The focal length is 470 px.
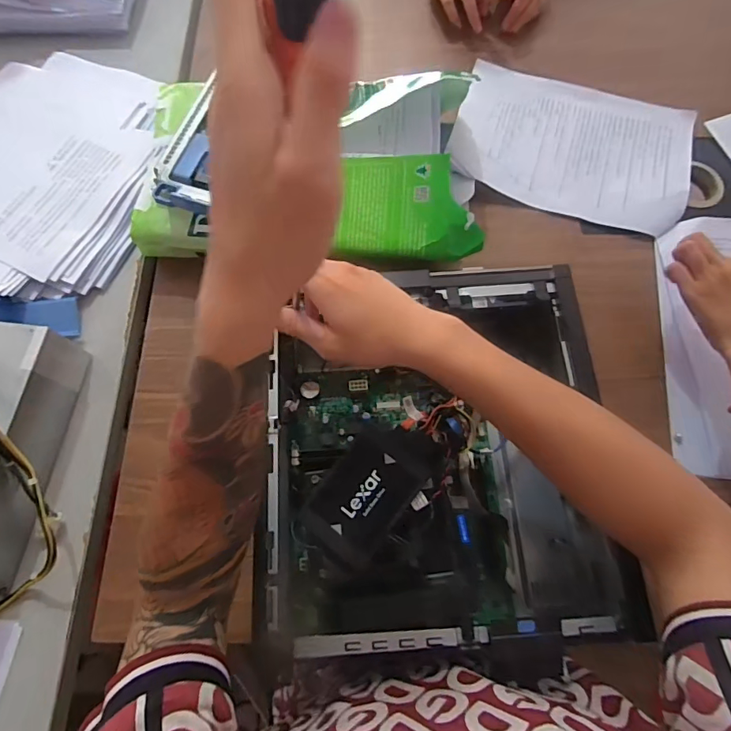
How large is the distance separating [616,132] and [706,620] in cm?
58.6

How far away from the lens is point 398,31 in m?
0.676

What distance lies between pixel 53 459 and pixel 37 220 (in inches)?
10.90

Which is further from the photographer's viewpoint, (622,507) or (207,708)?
(622,507)

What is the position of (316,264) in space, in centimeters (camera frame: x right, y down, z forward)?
(-2.1, -4.4, 20.1)

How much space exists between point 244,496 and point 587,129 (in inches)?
24.94

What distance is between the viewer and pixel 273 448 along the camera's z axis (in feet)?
1.291

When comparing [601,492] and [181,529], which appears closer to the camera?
[181,529]

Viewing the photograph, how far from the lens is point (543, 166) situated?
595 millimetres

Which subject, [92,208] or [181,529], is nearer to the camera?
[181,529]

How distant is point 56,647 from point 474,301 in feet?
1.620

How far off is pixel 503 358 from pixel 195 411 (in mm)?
226

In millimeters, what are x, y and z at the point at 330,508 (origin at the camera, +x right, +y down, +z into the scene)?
(-29, 118, 386)

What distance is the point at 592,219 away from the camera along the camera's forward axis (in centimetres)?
56.8

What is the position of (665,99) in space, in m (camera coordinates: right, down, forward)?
(0.513, -0.455, 0.801)

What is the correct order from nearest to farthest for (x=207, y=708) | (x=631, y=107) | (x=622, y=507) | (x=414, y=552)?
(x=207, y=708), (x=622, y=507), (x=414, y=552), (x=631, y=107)

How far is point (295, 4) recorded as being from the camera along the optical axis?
0.171m

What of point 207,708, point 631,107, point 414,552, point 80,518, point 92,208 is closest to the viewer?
point 207,708

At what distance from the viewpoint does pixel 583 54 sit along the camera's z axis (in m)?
0.872

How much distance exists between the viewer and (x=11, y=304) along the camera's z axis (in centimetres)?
51.1

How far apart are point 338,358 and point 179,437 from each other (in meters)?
0.133

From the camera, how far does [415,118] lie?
52.5 centimetres

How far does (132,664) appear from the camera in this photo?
277 millimetres
